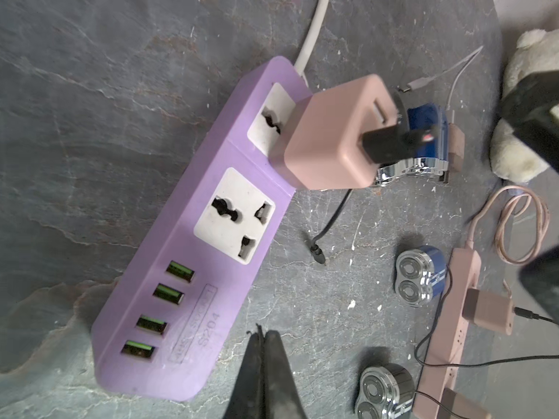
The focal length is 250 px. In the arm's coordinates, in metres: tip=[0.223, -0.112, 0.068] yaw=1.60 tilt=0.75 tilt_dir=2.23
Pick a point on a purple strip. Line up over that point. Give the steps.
Purple strip: at (179, 304)
Spot straight below the gripper: (229, 320)
Offset right in the picture ≈ -0.024 m
Offset up in the picture ≈ 0.014 m
Picture right, in the arm's axes = (cos(yaw), sin(yaw)) = (cos(1.60), sin(1.60)) = (-0.029, 1.000)
Picture up, in the arm's axes = (-sin(yaw), cos(yaw)) = (-1.000, -0.029)
Move = offset right * picture right + offset up * picture up = -0.024 * (-0.029, 1.000) + 0.014 * (-1.000, -0.029) = (-0.013, -0.024) m
Goal = tip + move = (0.223, -0.112) + (-0.013, -0.024) = (0.210, -0.136) m
Distance to move = sqrt((-0.013)^2 + (-0.024)^2) = 0.027 m
Lined up to begin with (within 0.02 m)? 0.027 >= 0.02, so no
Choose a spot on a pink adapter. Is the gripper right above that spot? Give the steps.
Pink adapter: at (328, 139)
Spot straight below the gripper: (229, 320)
Offset right in the picture ≈ 0.021 m
Offset up in the picture ≈ 0.075 m
Picture right, in the arm's axes = (cos(yaw), sin(yaw)) = (cos(1.60), sin(1.60)) = (-0.029, 1.000)
Picture up, in the arm's axes = (-sin(yaw), cos(yaw)) = (-1.000, -0.029)
Move = offset right * picture right + offset up * picture up = 0.021 * (-0.029, 1.000) + 0.075 * (-1.000, -0.029) = (-0.076, 0.019) m
Goal = tip + move = (0.223, -0.112) + (-0.076, 0.019) = (0.147, -0.093) m
Distance to move = sqrt((-0.076)^2 + 0.019^2) = 0.078 m
Lined up (within 0.02 m)? 0.078 >= 0.02, so no
